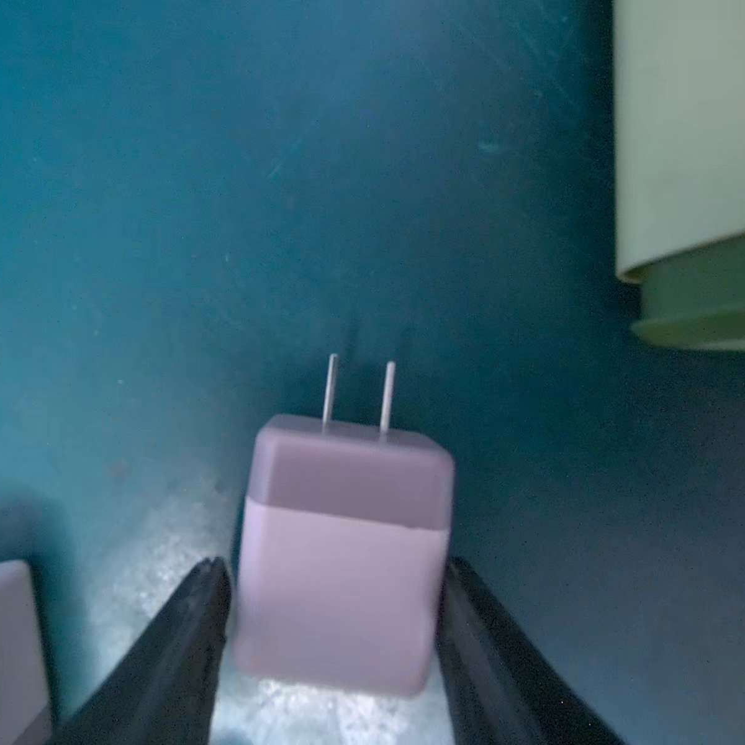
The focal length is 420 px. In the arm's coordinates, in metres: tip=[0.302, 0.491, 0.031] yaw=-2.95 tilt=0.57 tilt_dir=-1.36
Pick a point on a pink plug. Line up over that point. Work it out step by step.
Pink plug: at (343, 614)
Going straight down, the gripper lands at: (338, 605)
Error right in the picture: about 0.000 m
Error up in the picture: about 0.004 m
Picture right, in the arm's axes = (cos(yaw), sin(yaw)) = (cos(-2.95), sin(-2.95)) = (-0.982, -0.190)
Picture up, in the arm's axes = (-sin(yaw), cos(yaw)) = (0.190, -0.982)
Move = error right * picture right + error up * picture up = 0.000 * (-0.982, -0.190) + 0.004 * (0.190, -0.982) = (0.001, -0.004) m
Target = tip + move = (0.302, 0.491) + (0.001, -0.004) = (0.303, 0.487) m
Length of the move = sqrt(0.001^2 + (-0.004)^2) = 0.004 m
Lined up before the move (within 0.02 m)? 0.004 < 0.02, so yes
